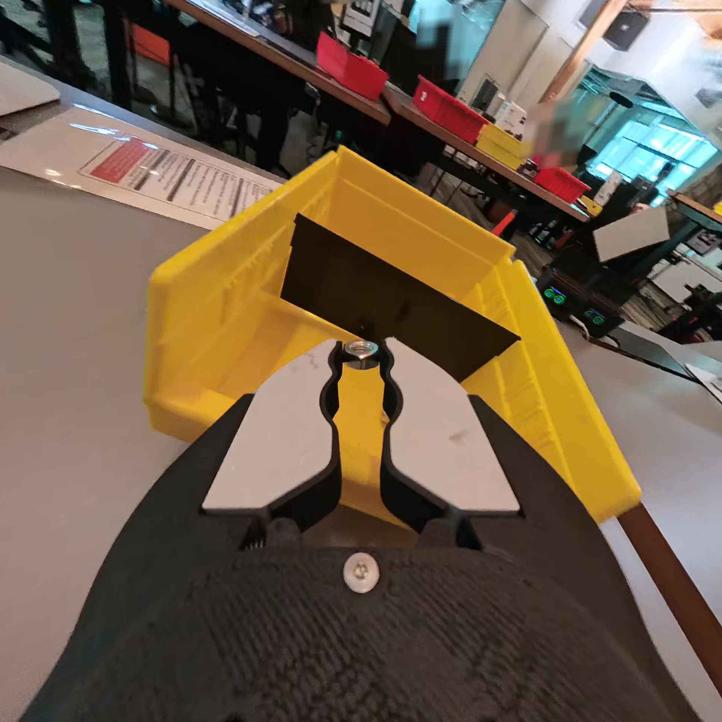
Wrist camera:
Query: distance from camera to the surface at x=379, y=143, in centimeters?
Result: 160.0 cm.
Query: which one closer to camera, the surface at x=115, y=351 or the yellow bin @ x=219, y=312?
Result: The yellow bin @ x=219, y=312.
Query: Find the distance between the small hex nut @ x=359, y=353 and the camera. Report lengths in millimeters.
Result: 129 mm.
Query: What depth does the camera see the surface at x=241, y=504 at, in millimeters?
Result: 64 mm.
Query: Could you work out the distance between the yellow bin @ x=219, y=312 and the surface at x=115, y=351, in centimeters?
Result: 8.8 cm.
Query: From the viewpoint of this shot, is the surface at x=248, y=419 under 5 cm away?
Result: No.
